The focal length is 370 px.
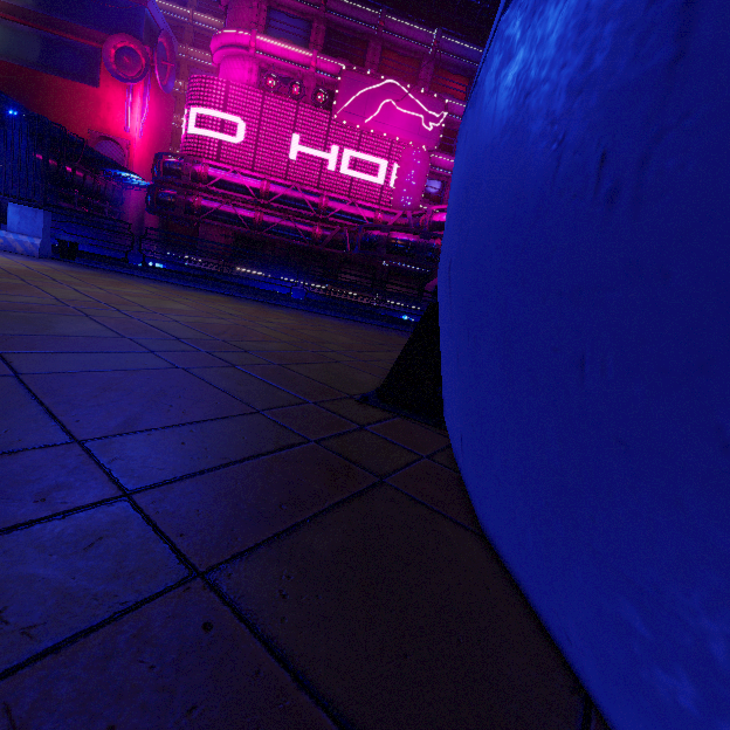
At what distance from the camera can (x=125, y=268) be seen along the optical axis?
11.6 meters

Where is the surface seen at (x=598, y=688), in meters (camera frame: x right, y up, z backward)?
(0.51, -0.71, -0.83)

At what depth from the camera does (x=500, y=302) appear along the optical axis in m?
1.03

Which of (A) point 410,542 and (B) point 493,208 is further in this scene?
(A) point 410,542

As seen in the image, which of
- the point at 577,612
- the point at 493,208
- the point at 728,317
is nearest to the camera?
the point at 728,317

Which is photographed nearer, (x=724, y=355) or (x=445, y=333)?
(x=724, y=355)

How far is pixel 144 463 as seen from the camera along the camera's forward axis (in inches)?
56.2

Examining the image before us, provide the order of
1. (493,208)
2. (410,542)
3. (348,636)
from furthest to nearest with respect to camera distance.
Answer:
1. (410,542)
2. (493,208)
3. (348,636)

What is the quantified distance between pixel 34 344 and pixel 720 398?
131 inches

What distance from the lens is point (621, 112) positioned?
2.04 feet

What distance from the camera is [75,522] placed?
107 centimetres

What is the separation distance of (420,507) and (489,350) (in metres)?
0.78

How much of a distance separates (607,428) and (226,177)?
36.1 meters

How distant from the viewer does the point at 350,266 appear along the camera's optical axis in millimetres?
37280

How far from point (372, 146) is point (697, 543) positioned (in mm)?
38188

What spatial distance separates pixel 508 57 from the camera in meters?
1.06

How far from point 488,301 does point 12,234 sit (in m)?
10.6

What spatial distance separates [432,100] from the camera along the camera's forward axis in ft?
108

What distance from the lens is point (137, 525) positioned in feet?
3.64

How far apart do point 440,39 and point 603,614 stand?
144ft

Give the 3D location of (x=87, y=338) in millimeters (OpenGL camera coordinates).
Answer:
(-2141, 204, -2884)

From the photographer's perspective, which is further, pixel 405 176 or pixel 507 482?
pixel 405 176

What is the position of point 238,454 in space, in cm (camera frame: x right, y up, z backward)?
(-56, -39, -165)
